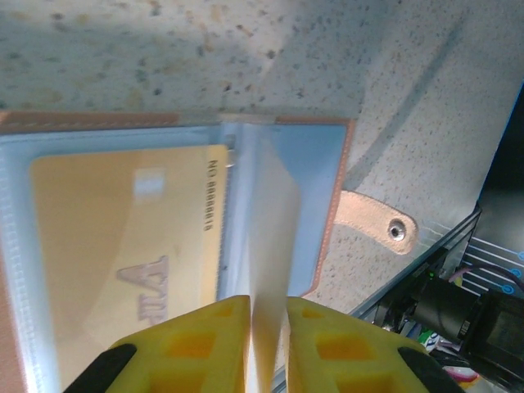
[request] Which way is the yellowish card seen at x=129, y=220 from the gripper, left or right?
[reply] left
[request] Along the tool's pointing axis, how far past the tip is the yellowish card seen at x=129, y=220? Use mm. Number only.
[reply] 9
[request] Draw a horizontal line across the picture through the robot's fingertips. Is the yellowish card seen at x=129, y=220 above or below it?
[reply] above
